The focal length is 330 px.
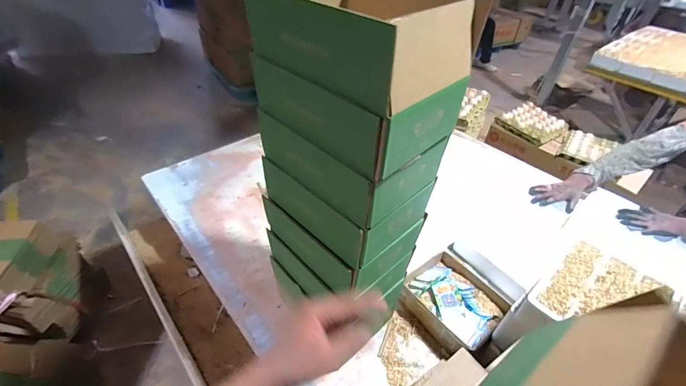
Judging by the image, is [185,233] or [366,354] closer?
[366,354]

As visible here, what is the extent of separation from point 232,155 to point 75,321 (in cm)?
91.9

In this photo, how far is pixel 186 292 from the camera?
0.99 m

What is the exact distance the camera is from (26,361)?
3.860 feet

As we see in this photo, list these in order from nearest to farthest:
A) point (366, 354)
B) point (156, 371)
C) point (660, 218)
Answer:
1. point (366, 354)
2. point (660, 218)
3. point (156, 371)

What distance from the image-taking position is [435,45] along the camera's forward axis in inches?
14.78

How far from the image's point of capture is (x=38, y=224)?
121.8 centimetres

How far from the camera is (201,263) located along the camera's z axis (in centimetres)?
94.6

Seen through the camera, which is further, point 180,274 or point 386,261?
point 180,274

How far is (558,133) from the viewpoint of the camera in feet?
5.66

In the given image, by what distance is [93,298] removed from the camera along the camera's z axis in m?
1.37

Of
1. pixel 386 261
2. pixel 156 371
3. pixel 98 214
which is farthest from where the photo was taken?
pixel 98 214

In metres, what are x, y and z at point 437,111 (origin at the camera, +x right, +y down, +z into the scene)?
(0.124, -0.106, 0.427)

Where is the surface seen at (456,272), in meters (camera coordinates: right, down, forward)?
(0.312, 0.218, 0.903)

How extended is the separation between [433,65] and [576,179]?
97.7 cm

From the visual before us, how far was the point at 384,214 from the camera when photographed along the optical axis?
18.68 inches

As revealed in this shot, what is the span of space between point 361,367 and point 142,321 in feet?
4.52

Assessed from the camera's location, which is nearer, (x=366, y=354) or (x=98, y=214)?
(x=366, y=354)

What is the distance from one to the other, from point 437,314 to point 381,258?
329 mm

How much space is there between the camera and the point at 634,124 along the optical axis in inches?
85.46

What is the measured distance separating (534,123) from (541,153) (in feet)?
0.63

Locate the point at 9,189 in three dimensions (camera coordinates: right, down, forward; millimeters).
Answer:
(-2077, -21, 2041)

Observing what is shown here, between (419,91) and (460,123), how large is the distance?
1344mm
